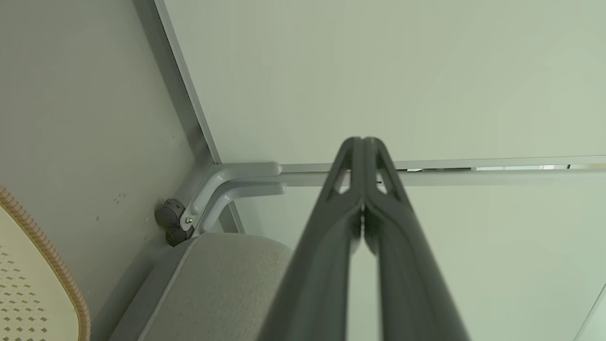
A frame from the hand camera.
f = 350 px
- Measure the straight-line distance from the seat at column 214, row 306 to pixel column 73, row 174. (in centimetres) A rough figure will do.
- 35 cm
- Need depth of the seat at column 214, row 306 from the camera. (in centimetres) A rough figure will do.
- 68 cm
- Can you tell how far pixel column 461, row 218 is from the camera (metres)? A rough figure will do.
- 0.98 m
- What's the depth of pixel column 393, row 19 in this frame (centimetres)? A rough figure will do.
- 71 cm
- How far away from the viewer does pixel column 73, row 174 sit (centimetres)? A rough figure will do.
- 68 cm
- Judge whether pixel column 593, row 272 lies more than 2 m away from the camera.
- No
